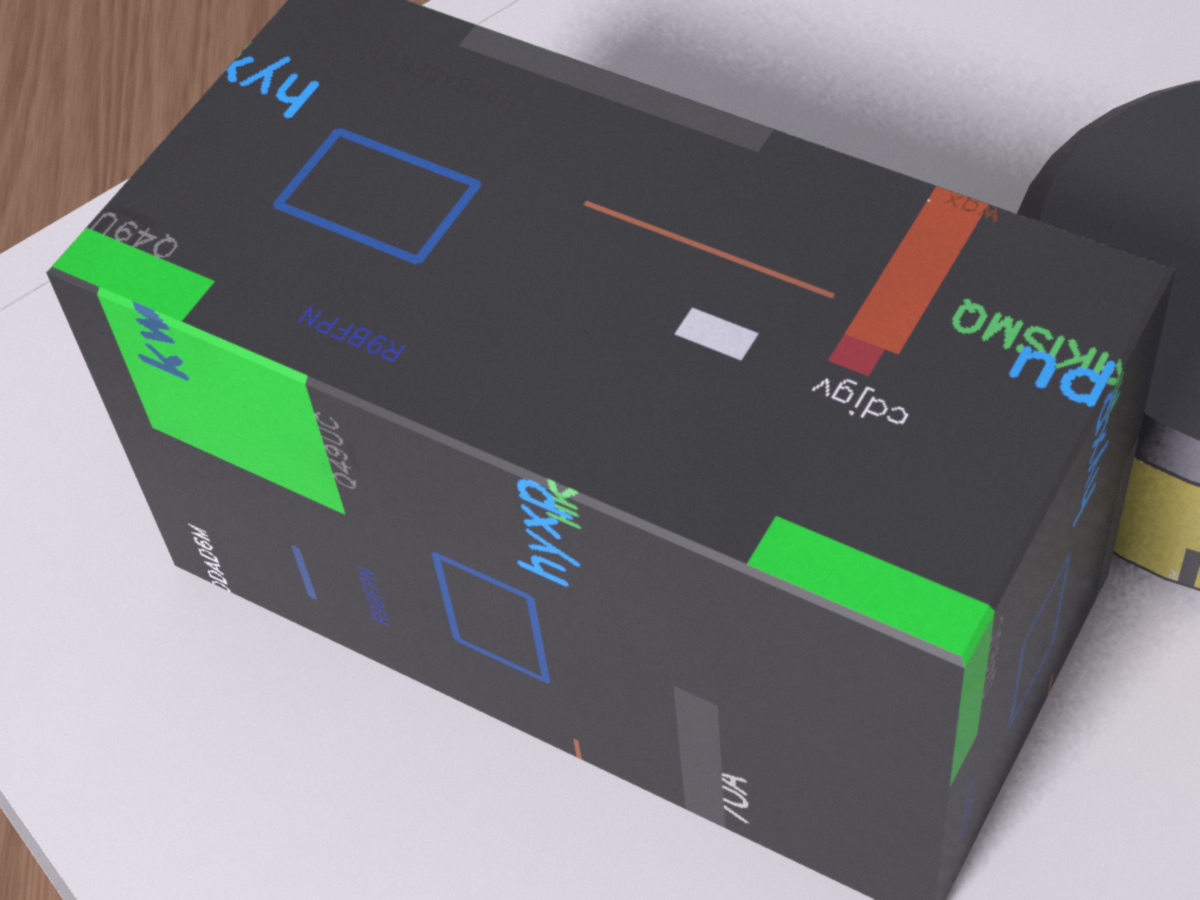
**Question:** If you measured straight from the spot at (65, 799) to the box near (626, 421) with a ruler, what would you get? Use inches. Return JSON.
**Answer:** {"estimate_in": 4.7}

**Question:** If you measured straight from the spot at (125, 238) to the spot at (544, 309) with a ruler, what would you get? Use inches. Return JSON.
**Answer:** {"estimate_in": 2.3}

**Question:** If you measured straight from the spot at (58, 654) to the spot at (163, 412) with a ruler, what would you get? Use inches. Return JSON.
**Answer:** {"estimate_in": 2.3}

